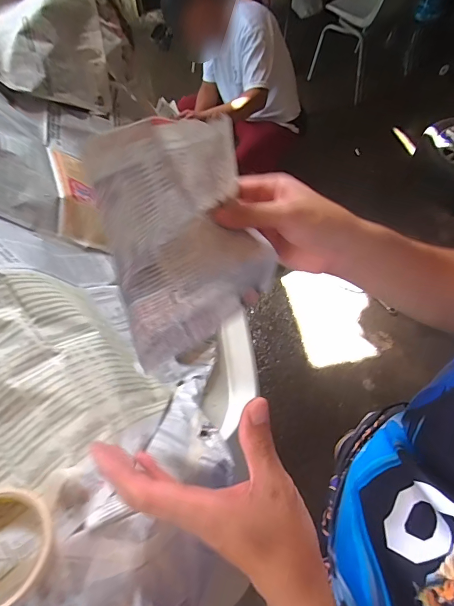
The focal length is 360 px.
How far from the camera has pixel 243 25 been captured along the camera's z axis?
4.515 feet

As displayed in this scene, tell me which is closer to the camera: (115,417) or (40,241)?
(115,417)

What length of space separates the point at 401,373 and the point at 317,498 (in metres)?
0.544

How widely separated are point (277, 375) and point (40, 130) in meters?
1.106

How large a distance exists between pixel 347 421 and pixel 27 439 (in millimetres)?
1180

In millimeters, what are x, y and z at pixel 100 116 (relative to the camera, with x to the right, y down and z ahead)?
(-337, -495, 969)

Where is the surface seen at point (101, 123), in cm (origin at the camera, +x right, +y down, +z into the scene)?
(-32.9, -47.1, 95.6)

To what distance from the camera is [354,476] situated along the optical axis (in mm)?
409

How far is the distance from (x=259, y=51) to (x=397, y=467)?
4.957ft

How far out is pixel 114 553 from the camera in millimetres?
309

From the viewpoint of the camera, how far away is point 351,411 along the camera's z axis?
132.6cm

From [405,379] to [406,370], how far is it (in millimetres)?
36

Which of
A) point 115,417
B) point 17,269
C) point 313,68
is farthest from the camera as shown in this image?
point 313,68

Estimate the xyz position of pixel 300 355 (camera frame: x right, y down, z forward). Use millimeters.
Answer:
(303, 216, 1488)

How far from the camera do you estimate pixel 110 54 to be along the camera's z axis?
970mm

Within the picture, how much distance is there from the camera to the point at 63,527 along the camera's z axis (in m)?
0.314

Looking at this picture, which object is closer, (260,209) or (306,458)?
(260,209)

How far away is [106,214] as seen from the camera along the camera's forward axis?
224 millimetres

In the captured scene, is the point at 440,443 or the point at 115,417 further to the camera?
the point at 115,417

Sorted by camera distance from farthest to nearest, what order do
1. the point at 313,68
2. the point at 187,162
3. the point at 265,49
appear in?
1. the point at 313,68
2. the point at 265,49
3. the point at 187,162

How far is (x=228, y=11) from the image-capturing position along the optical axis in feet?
4.423

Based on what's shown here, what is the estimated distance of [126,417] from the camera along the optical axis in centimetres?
40.0
